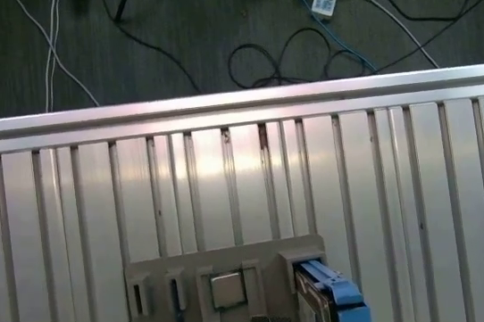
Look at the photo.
Taking depth into account, the disk at pixel column 339, row 311 and the processor chip at pixel column 228, row 289 are 15.9 cm apart.
The real-world width of the processor chip is close to 3.2 cm.
